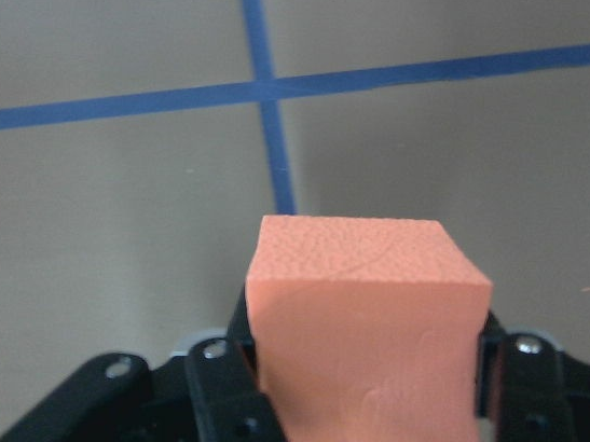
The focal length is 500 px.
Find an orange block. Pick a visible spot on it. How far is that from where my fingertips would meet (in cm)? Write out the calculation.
Where the fingertips would meet: pixel (356, 303), depth ≈ 15.9 cm
Orange block: pixel (368, 309), depth ≈ 12.8 cm
Forward = object depth - fingertip depth = 12.8 - 15.9 = -3.1 cm
Right of the fingertips ≈ 0.1 cm
Down from the fingertips ≈ -0.6 cm
Straight-line distance = sqrt(forward^2 + right^2 + down^2) = sqrt((-3.1)^2 + 0.1^2 + (-0.6)^2) = 3.2 cm
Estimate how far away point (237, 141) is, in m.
0.252
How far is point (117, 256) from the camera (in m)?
0.259
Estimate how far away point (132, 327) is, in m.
0.262
